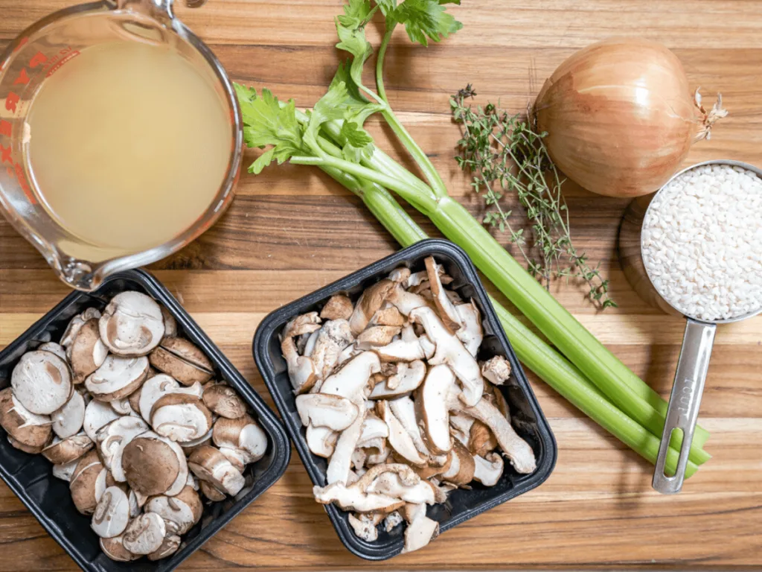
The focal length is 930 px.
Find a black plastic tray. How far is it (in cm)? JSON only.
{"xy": [488, 348], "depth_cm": 50.5}
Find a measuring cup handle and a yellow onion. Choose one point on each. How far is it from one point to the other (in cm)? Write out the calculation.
Measuring cup handle: at (685, 402), depth ≈ 51.5 cm
Yellow onion: at (622, 116), depth ≈ 48.6 cm
Gap in the image plane ≈ 15.9 cm
Depth gap = 51.5 - 48.6 = 2.9 cm
Straight-line distance = √(gap in the image plane² + depth gap²) = √(15.9² + 2.9²) = 16.2 cm
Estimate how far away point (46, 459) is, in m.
0.501
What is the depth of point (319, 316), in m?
0.492
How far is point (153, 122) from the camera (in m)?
0.446
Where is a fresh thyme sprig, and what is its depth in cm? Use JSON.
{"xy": [533, 186], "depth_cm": 53.1}
